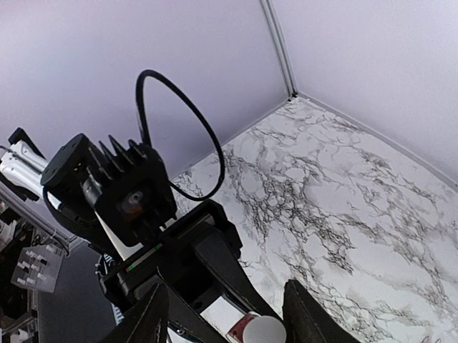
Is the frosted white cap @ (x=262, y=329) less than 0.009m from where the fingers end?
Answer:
no
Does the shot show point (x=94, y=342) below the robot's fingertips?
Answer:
yes
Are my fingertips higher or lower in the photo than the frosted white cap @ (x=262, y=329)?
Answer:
higher
